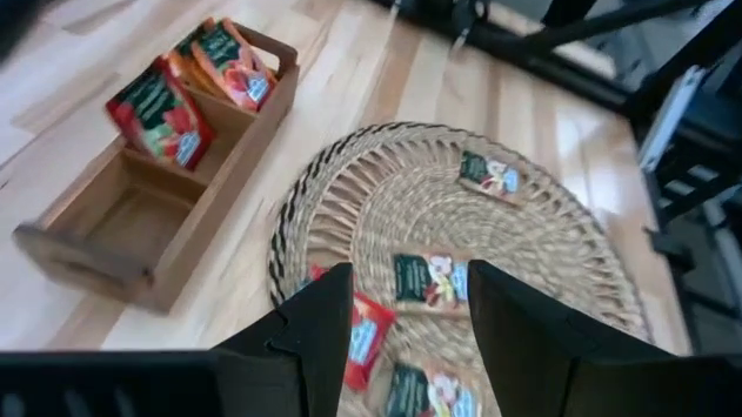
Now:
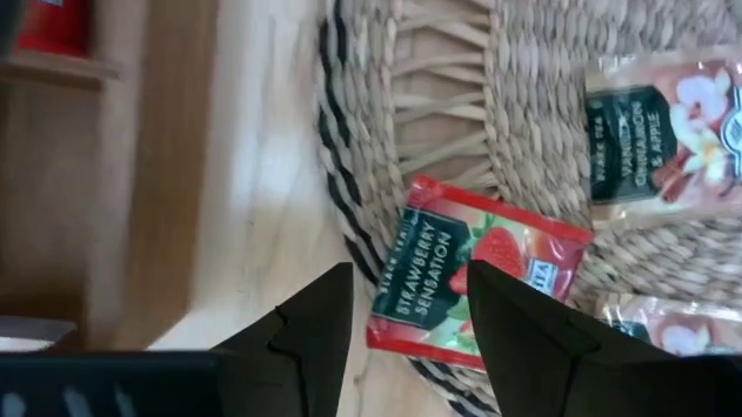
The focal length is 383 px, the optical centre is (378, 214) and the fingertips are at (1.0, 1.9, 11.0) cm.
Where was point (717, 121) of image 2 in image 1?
[448, 274]
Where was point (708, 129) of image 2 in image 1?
[444, 276]
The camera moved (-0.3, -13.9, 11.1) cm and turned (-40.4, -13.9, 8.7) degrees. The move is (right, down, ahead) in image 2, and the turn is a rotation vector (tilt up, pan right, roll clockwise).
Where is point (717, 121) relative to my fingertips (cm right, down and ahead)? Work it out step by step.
In image 1: (448, 274)
Lens distortion: small
With the camera's turn undone = (448, 274) rotated by (40.4, 13.9, -8.7) degrees = (563, -55)
Shift in y = -55 − 121 = -176 px
Pixels from centre = -55 − 214 = -269 px
Depth = (focal length × move down − pixels from centre × move ahead) ÷ shift = (383 × (-13.9) − (-269) × 11.1) ÷ (-176) = (-5323.7 − (-2985.9)) ÷ (-176) = -2337.8 ÷ (-176) = 13.3 cm
Right of the camera ≈ 12.0 cm
Down from the camera ≈ -3.3 cm
Offset = (right, down, depth) − fingertips = (12.0, -3.3, 13.3) − (1.0, 1.9, 11.0) = (11.0, -5.2, 2.3) cm
Would closing now pinch that exact spot? no
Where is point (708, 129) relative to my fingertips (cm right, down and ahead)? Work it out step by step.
In image 1: (444, 276)
Lens distortion: small
With the camera's turn undone = (444, 276) rotated by (40.4, 13.9, -8.7) degrees = (558, -50)
Shift in y = -50 − 129 = -179 px
Pixels from centre = -50 − 214 = -264 px
Depth = (focal length × move down − pixels from centre × move ahead) ÷ shift = (383 × (-13.9) − (-264) × 11.1) ÷ (-179) = (-5323.7 − (-2930.4)) ÷ (-179) = -2393.3 ÷ (-179) = 13.4 cm
Right of the camera ≈ 11.7 cm
Down from the camera ≈ -3.0 cm
Offset = (right, down, depth) − fingertips = (11.7, -3.0, 13.4) − (1.0, 1.9, 11.0) = (10.7, -4.9, 2.4) cm
Would closing now pinch that exact spot? no
